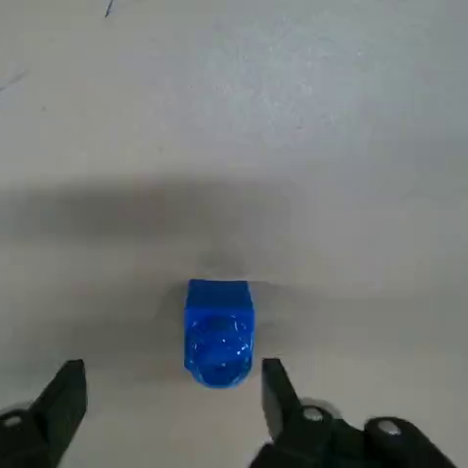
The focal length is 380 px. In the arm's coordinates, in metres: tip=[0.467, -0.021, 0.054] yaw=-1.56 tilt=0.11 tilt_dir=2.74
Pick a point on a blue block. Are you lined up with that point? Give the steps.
Blue block: pixel (217, 332)
Where the gripper would land: (178, 359)
Gap right in the picture ≈ 0.017 m
Gap up in the picture ≈ 0.014 m
Picture right, in the arm's axes = (cos(yaw), sin(yaw)) = (cos(-1.56), sin(-1.56)) = (0.011, -1.000)
Picture up, in the arm's axes = (-sin(yaw), cos(yaw)) = (1.000, 0.011)
Move = gap right · picture right + gap up · picture up = 0.017 · (0.011, -1.000) + 0.014 · (1.000, 0.011) = (0.014, -0.017) m
Target = tip + move = (0.467, -0.021) + (0.014, -0.017) = (0.481, -0.038) m
Distance to move = √(0.014² + (-0.017)²) = 0.022 m
Lined up (within 0.02 m)? 0.022 ≥ 0.02, so no
